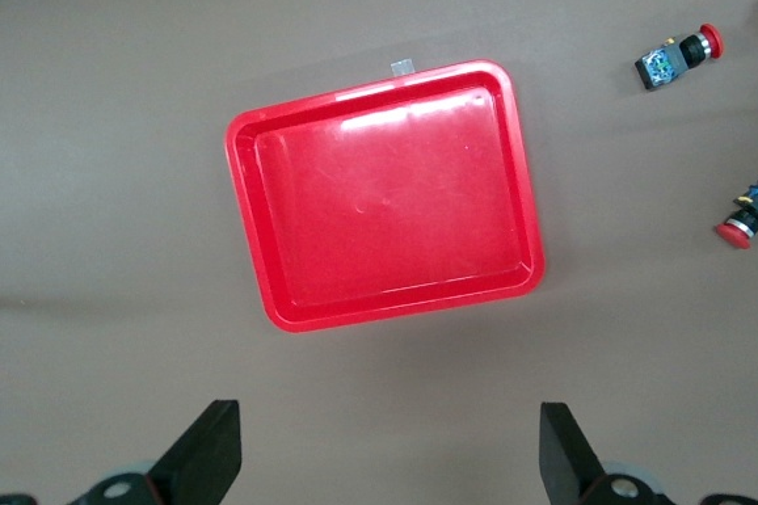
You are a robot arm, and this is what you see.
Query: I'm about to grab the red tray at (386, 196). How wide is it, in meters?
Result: Approximately 0.329 m.
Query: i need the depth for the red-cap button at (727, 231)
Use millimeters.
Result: Somewhere near 546 mm.
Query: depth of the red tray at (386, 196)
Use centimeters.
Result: I'd say 59.6 cm.
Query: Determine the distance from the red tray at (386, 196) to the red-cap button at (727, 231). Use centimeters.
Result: The distance is about 37.8 cm.
